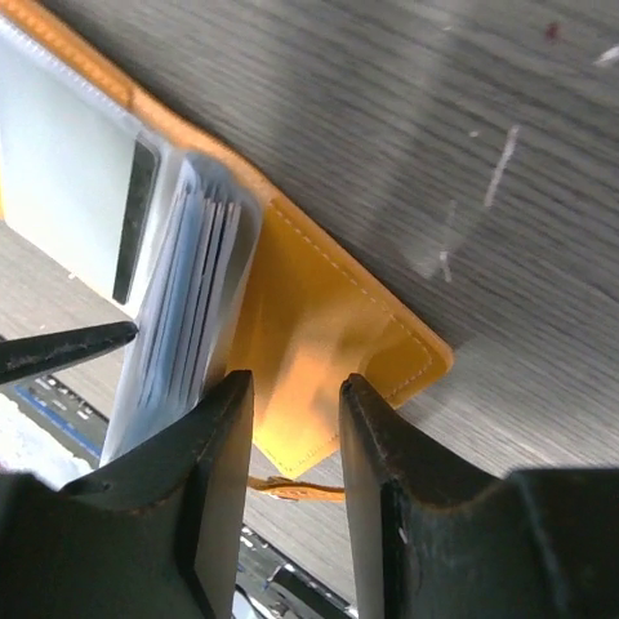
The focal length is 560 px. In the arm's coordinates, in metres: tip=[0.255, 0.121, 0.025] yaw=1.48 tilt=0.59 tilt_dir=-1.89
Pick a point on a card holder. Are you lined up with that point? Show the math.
Card holder: pixel (320, 325)
Going straight down, the gripper lands at: (315, 358)
Gap right in the picture ~ 0.001 m
Gap up in the picture ~ 0.012 m
Picture right, in the arm's axes = (cos(yaw), sin(yaw)) = (cos(1.48), sin(1.48)) = (0.091, 0.996)
Picture up, in the arm's axes = (-sin(yaw), cos(yaw)) = (-0.996, 0.091)
Move = gap right * picture right + gap up * picture up = 0.001 * (0.091, 0.996) + 0.012 * (-0.996, 0.091) = (-0.012, 0.002) m
Goal = tip + move = (0.255, 0.121) + (-0.012, 0.002) = (0.243, 0.123) m
Length of the move = sqrt((-0.012)**2 + 0.002**2) = 0.012 m
Lined up (within 0.02 m)? 0.012 < 0.02, so yes
